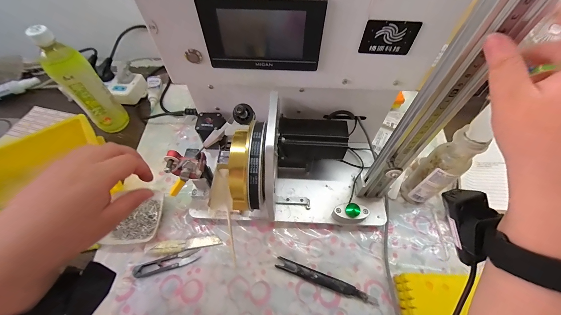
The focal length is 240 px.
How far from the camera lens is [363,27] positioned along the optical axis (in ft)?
0.87

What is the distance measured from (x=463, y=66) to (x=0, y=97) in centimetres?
93.2

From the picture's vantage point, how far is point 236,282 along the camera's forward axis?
38.0cm

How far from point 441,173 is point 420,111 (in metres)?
0.16

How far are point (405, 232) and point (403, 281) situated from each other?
0.09 metres

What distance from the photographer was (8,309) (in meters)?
0.19

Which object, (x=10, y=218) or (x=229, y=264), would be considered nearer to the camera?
(x=10, y=218)

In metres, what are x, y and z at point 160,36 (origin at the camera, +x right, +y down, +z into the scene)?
(-0.148, -0.149, 0.292)

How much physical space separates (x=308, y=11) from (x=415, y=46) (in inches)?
5.25

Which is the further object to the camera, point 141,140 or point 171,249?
point 141,140

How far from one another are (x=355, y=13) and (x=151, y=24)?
227mm

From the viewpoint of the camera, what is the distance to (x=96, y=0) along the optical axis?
1.723 ft

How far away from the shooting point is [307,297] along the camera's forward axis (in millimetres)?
371

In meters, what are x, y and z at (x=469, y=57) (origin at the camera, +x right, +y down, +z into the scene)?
(0.156, -0.082, 0.195)

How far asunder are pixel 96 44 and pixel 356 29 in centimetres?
67.9

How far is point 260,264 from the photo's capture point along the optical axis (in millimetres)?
397

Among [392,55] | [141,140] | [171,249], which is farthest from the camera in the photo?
[141,140]

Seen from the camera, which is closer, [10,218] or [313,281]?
[10,218]

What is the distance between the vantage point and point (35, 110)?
0.56 m

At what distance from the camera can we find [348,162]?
481mm

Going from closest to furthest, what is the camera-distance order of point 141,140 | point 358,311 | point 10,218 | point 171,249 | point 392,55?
point 10,218, point 392,55, point 358,311, point 171,249, point 141,140

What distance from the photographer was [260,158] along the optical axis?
0.27 metres

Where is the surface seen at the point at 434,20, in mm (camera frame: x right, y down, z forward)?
(164, -146, 255)
